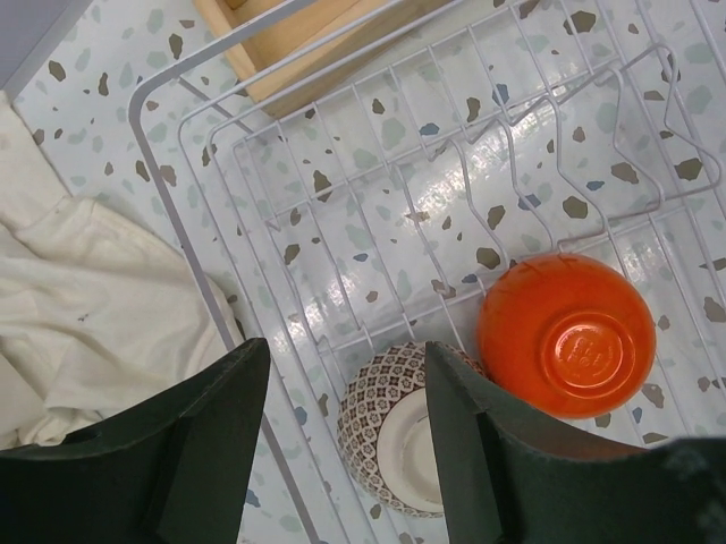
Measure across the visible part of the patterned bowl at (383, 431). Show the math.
Actual size ~ 9.3 cm
Edges: (377, 356), (394, 508)
Size in pixels = sqrt((394 - 377)**2 + (508 - 356)**2) = 153 px
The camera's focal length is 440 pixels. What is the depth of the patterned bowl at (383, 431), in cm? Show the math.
Depth = focal length * actual size / size in pixels = 440 * 9.3 / 153 = 26.7 cm
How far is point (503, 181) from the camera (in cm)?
32.5
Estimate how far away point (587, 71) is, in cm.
30.9
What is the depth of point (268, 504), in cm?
37.5
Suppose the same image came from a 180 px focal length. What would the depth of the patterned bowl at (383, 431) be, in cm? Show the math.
Depth = focal length * actual size / size in pixels = 180 * 9.3 / 153 = 10.9 cm
